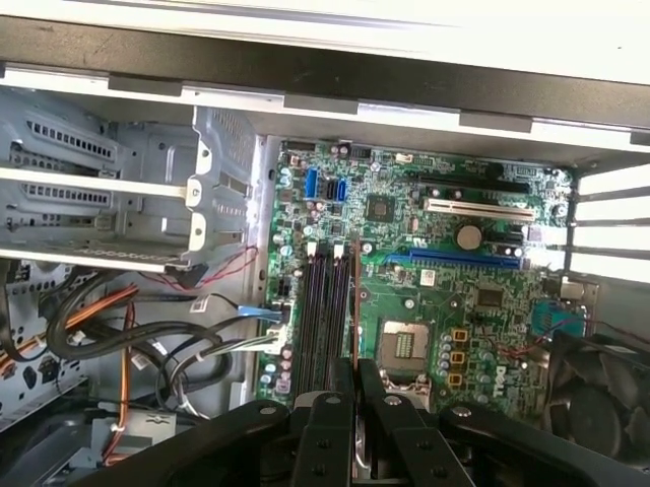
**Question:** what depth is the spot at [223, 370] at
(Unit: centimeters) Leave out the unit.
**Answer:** 34.1

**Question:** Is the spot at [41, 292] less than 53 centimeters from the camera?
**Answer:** Yes

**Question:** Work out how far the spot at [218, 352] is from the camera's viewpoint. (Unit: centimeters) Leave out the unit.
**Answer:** 27.9

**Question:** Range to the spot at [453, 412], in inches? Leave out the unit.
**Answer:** 4.3

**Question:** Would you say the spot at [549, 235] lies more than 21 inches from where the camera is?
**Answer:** No

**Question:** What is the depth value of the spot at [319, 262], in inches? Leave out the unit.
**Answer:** 12.8

